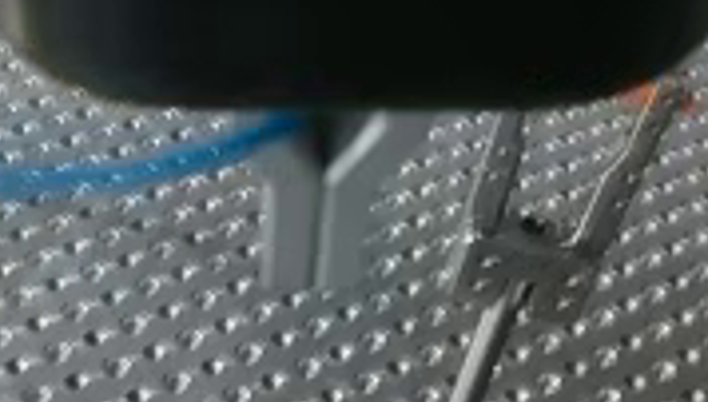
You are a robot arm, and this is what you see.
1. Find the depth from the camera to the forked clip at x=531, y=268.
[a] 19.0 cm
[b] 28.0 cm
b
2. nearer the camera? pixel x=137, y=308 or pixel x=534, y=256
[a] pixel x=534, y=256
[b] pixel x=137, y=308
a
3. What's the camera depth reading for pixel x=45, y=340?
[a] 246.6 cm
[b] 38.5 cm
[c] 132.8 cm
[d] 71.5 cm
b
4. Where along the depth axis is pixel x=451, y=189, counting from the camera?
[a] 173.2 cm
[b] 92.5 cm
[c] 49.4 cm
c
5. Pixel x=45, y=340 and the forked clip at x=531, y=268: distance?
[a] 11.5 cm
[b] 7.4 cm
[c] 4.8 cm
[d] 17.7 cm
d
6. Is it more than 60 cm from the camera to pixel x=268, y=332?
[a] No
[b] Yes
a
